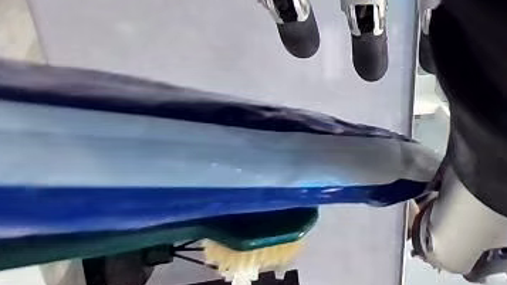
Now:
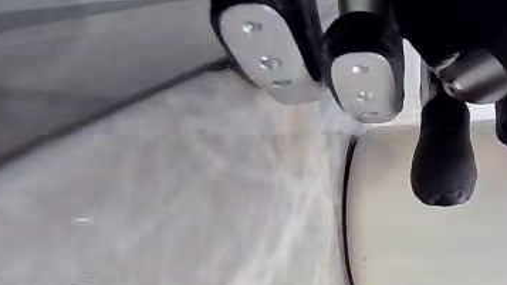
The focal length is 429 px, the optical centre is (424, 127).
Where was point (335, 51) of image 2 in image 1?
moved
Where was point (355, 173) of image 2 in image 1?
out of view
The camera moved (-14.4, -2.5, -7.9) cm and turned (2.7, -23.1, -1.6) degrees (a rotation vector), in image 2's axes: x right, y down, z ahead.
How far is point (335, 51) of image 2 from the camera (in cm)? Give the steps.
In image 1: it moved, so can't triangulate
Depth by eye ≈ 9.6 cm
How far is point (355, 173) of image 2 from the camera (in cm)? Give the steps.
In image 1: out of view, so can't triangulate
Depth by eye ≈ 20.0 cm
